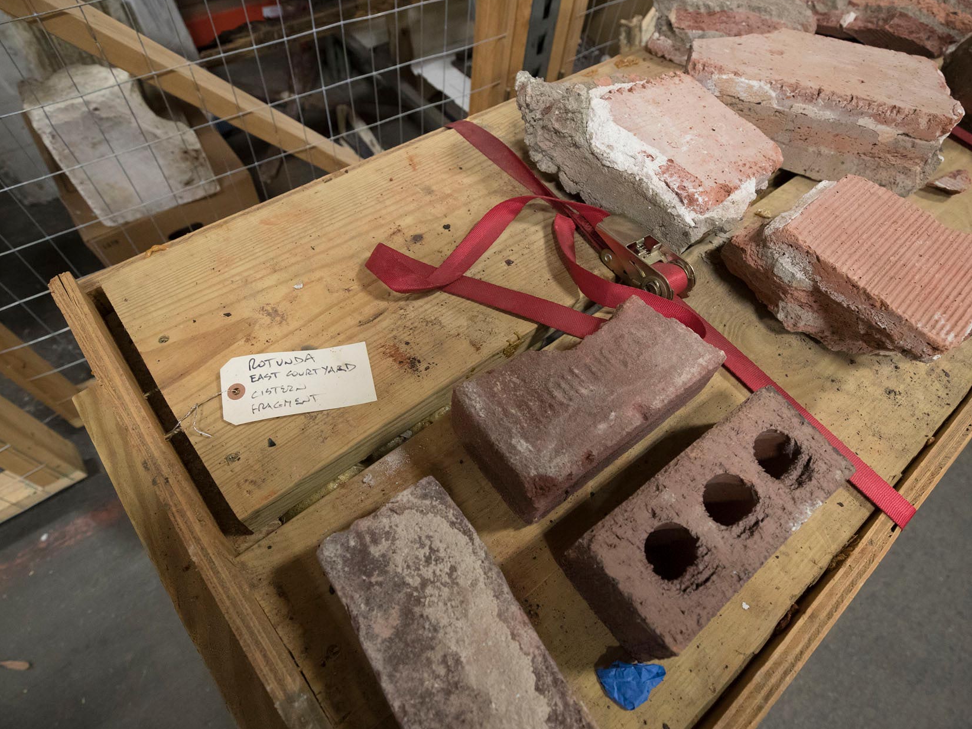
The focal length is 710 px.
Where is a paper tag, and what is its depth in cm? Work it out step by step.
Position in the image: (295, 383)
Endpoints: (222, 393), (370, 372)
Size in pixels = √((370 - 222)² + (393 - 372)²) = 149 px
Actual size ≈ 11.2 cm
Distance from the camera = focal length · actual size / size in pixels = 710 · 11.2 / 149 = 53.4 cm
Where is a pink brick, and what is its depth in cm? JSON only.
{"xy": [871, 272], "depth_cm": 55.0}
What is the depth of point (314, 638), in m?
0.453
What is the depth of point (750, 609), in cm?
49.0
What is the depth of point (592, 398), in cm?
48.1
